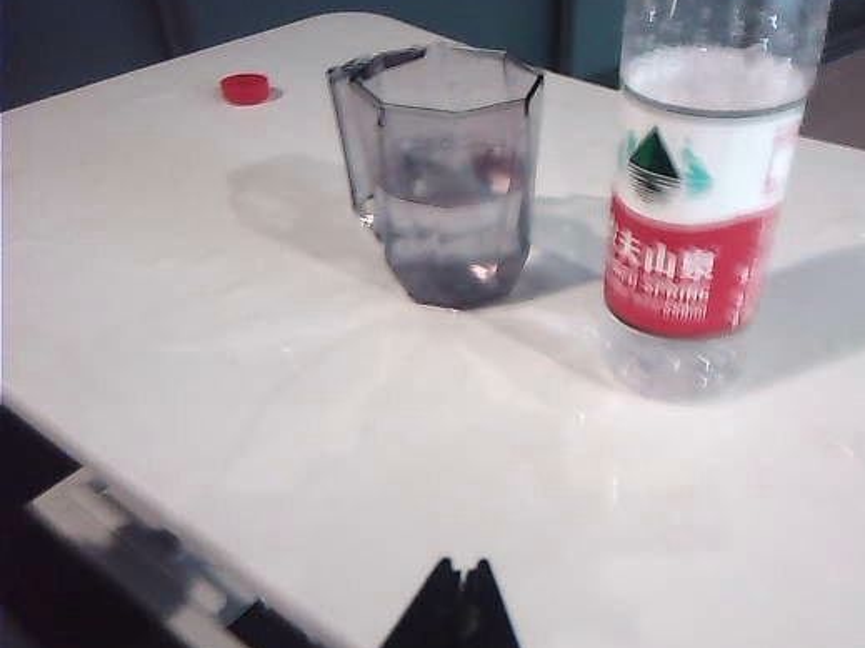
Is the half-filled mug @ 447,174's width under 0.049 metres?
no
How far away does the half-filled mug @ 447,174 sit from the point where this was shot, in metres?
It's roughly 0.310 metres from the lens.
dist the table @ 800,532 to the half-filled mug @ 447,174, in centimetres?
Approximately 19.0 centimetres.
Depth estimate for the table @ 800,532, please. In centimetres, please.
26.4 centimetres, roughly.
